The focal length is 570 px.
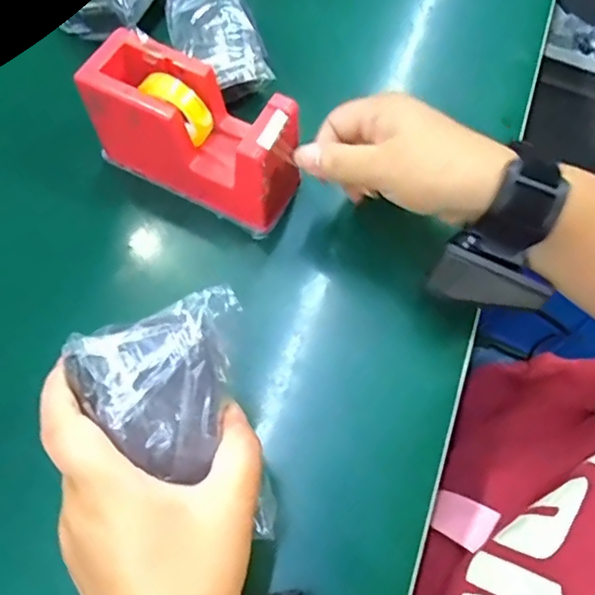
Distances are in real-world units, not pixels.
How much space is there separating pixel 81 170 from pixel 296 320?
0.608 ft

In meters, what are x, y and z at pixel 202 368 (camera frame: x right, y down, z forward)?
(-0.040, 0.030, 0.240)

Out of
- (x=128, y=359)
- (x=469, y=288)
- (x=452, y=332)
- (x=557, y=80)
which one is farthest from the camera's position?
(x=557, y=80)

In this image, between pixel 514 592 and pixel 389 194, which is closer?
pixel 514 592

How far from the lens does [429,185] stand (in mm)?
296

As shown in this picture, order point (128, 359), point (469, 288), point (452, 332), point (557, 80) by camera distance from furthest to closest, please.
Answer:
point (557, 80), point (452, 332), point (469, 288), point (128, 359)

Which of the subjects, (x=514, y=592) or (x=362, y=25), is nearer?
(x=514, y=592)

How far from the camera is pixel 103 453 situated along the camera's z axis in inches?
8.98

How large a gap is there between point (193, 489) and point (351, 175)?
0.182 meters

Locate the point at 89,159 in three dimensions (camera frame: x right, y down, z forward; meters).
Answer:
(-0.146, -0.097, 0.400)

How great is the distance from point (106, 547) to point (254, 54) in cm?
32.2

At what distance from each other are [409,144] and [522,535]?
0.640ft

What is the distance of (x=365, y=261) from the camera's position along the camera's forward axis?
0.379 m

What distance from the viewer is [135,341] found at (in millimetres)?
232

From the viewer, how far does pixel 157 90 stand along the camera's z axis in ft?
1.055

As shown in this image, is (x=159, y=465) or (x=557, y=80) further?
(x=557, y=80)

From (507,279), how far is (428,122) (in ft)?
0.311

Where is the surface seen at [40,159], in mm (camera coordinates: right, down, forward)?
(-180, -96, 398)

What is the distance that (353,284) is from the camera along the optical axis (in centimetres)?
38.2

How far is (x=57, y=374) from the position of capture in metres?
0.239

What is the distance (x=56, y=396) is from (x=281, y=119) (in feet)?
0.613

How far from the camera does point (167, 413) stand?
0.238 metres

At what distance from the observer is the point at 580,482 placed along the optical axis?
243 millimetres
